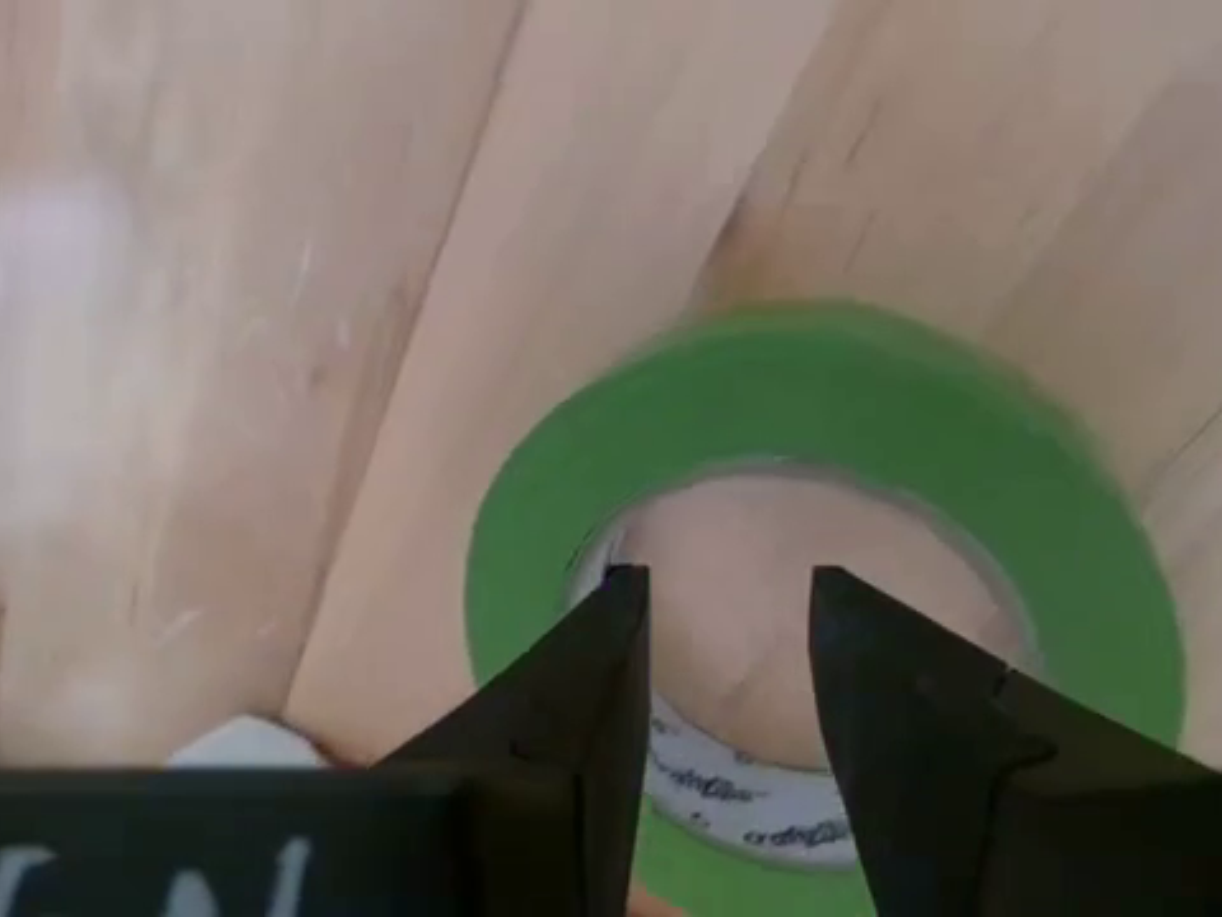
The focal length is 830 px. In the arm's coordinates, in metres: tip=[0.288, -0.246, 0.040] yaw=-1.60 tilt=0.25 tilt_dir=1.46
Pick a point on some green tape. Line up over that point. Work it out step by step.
Green tape: at (859, 419)
Going straight down, the gripper lands at: (780, 482)
Gap right in the image ≈ 0.014 m
Gap up in the image ≈ 0.022 m
Image right, in the arm's axes = (cos(yaw), sin(yaw)) = (cos(-1.60), sin(-1.60)) = (-0.029, -1.000)
Image up, in the arm's axes = (-sin(yaw), cos(yaw)) = (1.000, -0.029)
Move = gap right · image right + gap up · image up = 0.014 · (-0.029, -1.000) + 0.022 · (1.000, -0.029) = (0.022, -0.015) m
New position = tip + move = (0.288, -0.246) + (0.022, -0.015) = (0.310, -0.261) m
Distance to move = √(0.022² + (-0.015)²) = 0.027 m
Lined up already (within 0.02 m)? 0.027 ≥ 0.02, so no
